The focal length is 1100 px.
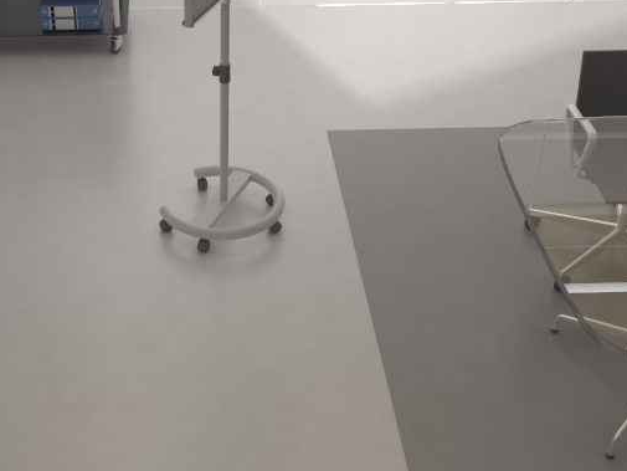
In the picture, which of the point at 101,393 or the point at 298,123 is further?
the point at 298,123

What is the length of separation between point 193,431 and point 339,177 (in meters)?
1.75

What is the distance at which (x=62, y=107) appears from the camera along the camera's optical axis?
5537 mm

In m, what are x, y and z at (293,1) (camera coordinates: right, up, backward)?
(-0.12, 1.40, -6.67)

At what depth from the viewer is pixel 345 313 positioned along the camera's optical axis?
4.29m

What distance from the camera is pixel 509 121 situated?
221 inches

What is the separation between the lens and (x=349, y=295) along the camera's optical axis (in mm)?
4389

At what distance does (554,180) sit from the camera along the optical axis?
12.4 feet

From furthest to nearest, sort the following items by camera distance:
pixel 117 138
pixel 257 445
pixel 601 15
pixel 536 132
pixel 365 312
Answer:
pixel 601 15 > pixel 117 138 > pixel 365 312 > pixel 536 132 > pixel 257 445

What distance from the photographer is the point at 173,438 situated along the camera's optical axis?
12.1ft

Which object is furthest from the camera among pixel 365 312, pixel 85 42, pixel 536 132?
pixel 85 42

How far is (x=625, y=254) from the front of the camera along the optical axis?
3.44 metres

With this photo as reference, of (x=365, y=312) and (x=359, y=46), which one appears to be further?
(x=359, y=46)

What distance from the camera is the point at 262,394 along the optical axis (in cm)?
389

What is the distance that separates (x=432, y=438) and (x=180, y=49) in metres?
3.16

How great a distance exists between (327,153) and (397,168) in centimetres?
35

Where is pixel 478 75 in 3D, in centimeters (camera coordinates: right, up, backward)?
(87, 85, -602)

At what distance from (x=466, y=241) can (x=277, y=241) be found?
793mm

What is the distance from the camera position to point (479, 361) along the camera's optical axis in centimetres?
410

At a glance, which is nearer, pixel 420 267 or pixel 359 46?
pixel 420 267

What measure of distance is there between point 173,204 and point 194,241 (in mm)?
302

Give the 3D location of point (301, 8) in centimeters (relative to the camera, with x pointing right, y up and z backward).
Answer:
(-8, 136, -666)

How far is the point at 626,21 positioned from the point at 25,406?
4.43 metres
